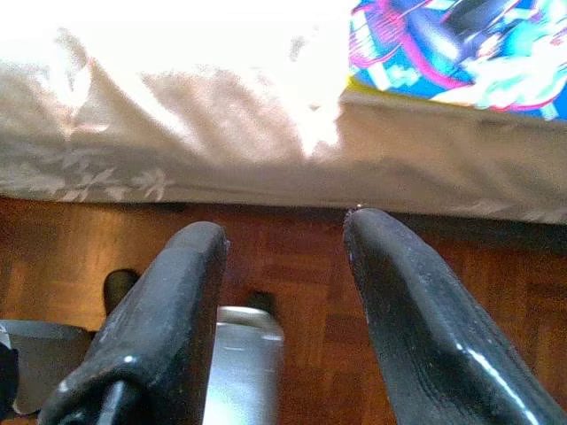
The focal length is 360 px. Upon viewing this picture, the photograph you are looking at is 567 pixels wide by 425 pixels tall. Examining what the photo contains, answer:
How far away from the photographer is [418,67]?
0.300m

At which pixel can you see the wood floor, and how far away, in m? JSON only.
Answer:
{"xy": [292, 257], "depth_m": 0.791}

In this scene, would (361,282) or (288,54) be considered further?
(288,54)

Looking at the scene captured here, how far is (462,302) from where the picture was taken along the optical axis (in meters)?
0.060

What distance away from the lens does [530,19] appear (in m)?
0.314

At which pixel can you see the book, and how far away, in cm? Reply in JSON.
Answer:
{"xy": [461, 45], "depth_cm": 30.4}

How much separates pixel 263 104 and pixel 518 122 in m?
0.234

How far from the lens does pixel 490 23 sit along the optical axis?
30.7 cm

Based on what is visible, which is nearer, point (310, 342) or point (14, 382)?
point (14, 382)

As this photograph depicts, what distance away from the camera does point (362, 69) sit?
0.299 m

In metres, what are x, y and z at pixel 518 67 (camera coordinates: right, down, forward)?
(0.214, -0.127, 0.312)

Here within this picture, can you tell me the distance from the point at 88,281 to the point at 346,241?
0.782 m

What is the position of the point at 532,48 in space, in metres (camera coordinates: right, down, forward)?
(0.226, -0.145, 0.313)

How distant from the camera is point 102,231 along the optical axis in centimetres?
75.3

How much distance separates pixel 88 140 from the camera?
0.329 m

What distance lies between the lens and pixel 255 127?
1.014 ft

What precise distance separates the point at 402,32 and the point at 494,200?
22.2 cm

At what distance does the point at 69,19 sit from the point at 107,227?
22.08 inches

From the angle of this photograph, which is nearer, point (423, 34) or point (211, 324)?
point (211, 324)
